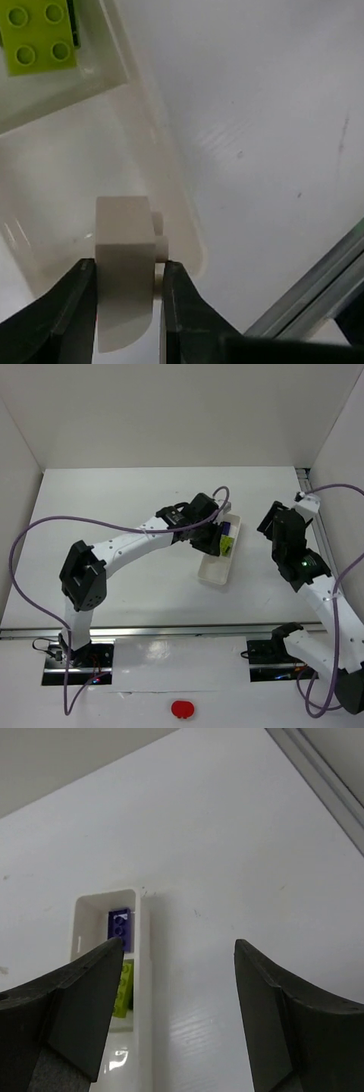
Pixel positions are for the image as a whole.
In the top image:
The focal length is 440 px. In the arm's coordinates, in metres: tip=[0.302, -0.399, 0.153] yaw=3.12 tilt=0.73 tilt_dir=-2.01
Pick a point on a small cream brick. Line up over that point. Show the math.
Small cream brick: pixel (121, 243)
Where the gripper would land: (120, 271)
Gap right in the picture ≈ -0.003 m
Gap up in the picture ≈ 0.014 m
Picture right, in the arm's axes = (cos(yaw), sin(yaw)) = (cos(3.12), sin(3.12)) = (-1.000, 0.022)
Picture up, in the arm's axes = (-sin(yaw), cos(yaw)) = (-0.022, -1.000)
Move = gap right · picture right + gap up · picture up = -0.003 · (-1.000, 0.022) + 0.014 · (-0.022, -1.000) = (0.003, -0.014) m
New position = tip + move = (0.302, -0.399) + (0.003, -0.014) = (0.305, -0.413) m
Distance to move = √(0.003² + (-0.014)²) = 0.014 m
Lined up to begin with (within 0.02 m)? 0.014 < 0.02, so yes
